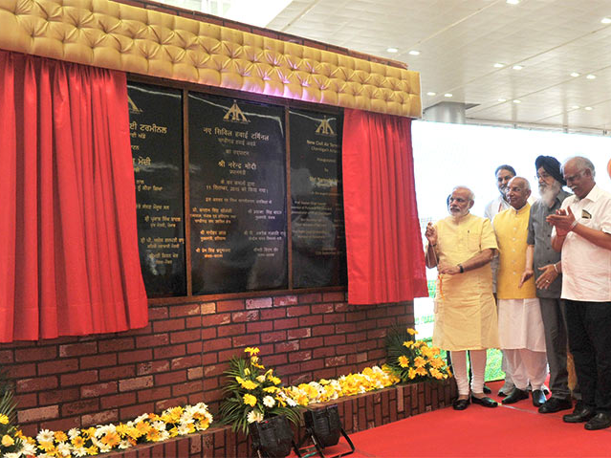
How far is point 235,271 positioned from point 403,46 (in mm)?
6042

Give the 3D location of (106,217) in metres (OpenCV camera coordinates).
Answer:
(-1.10, -0.06, 3.20)

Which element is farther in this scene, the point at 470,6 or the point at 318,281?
the point at 470,6

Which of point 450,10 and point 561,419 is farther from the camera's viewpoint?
point 450,10

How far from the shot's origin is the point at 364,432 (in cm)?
397

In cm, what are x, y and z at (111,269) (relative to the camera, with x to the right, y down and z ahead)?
(-107, 22, 321)

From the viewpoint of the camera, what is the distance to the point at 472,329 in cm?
437

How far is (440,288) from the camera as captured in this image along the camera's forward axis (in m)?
4.51

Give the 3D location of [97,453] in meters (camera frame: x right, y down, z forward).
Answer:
(-1.08, 1.17, 3.01)

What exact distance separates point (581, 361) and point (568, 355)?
0.66 m

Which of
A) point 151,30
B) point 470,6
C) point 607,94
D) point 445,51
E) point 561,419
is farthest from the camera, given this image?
point 607,94

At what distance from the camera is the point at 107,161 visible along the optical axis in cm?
322

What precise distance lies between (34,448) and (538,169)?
12.5 feet

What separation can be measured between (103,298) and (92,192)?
58cm

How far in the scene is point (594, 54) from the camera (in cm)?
920

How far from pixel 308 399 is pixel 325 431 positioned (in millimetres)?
389

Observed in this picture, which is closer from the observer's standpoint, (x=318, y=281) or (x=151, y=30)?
(x=151, y=30)

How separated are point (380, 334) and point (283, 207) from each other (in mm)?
1327

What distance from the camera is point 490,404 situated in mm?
4456

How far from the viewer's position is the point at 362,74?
440 cm

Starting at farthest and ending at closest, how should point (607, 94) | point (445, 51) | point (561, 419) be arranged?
point (607, 94) > point (445, 51) > point (561, 419)

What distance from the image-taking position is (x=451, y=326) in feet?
14.6

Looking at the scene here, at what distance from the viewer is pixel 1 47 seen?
292 centimetres
